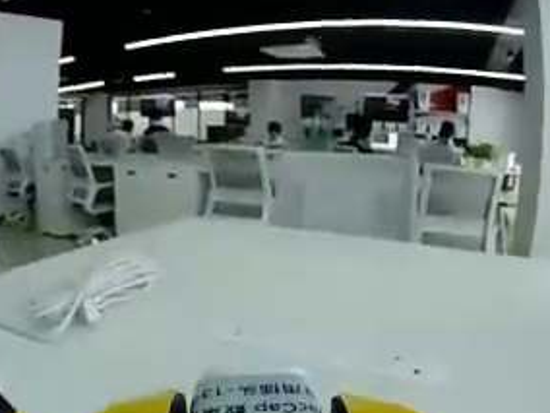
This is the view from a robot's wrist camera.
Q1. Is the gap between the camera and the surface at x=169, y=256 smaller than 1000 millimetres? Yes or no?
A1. yes

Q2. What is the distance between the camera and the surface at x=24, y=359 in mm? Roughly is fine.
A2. 380

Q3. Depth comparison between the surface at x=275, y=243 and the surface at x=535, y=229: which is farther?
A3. surface at x=535, y=229

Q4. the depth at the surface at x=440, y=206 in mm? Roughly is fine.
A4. 2160

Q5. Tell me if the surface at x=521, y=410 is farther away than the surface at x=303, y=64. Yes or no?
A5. no

